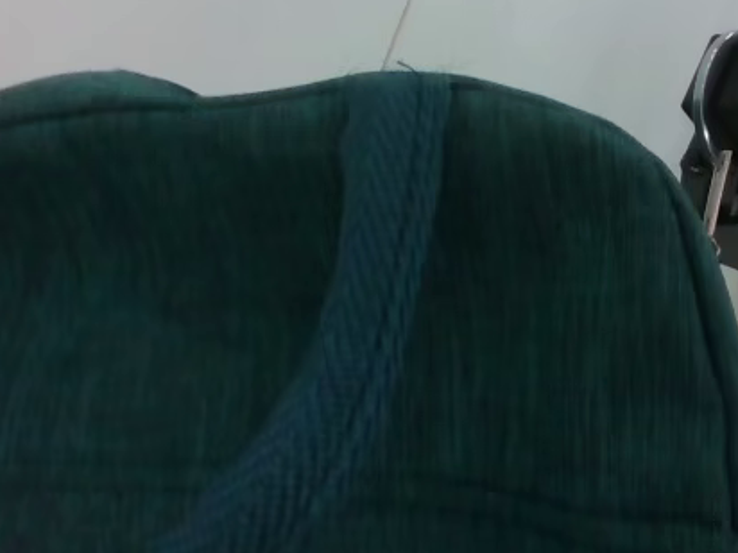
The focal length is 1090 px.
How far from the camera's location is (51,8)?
0.455m

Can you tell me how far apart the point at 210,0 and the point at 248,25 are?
0.030 metres

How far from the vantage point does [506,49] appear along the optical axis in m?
0.738

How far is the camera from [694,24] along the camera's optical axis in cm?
97.1

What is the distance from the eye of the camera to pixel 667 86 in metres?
0.974

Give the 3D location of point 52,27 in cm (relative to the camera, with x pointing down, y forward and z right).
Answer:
(-10.4, 46.0, -13.1)

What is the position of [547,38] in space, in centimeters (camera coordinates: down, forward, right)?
(-17.2, 77.6, 12.8)

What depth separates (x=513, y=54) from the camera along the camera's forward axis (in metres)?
0.750

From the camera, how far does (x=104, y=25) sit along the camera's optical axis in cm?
47.9

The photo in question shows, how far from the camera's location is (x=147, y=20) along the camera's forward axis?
0.495 metres

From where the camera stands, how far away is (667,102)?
987 millimetres

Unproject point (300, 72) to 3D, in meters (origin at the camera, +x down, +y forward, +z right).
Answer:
(-0.110, 0.587, -0.037)

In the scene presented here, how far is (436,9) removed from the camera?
660 mm
